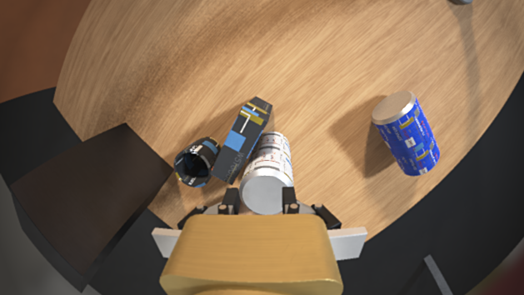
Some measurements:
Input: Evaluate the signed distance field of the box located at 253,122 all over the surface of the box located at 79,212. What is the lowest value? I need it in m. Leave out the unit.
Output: 0.122
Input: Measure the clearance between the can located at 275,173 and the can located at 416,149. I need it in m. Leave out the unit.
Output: 0.123
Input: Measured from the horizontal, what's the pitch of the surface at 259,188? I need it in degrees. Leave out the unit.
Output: 0
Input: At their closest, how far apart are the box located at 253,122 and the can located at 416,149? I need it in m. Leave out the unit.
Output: 0.139
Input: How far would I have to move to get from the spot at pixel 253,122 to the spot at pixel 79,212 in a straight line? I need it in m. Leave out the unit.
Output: 0.221
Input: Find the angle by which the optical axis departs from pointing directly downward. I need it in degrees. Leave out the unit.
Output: 20
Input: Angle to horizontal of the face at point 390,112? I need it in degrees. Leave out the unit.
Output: 89
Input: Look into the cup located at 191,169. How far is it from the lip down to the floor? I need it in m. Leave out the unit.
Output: 0.066
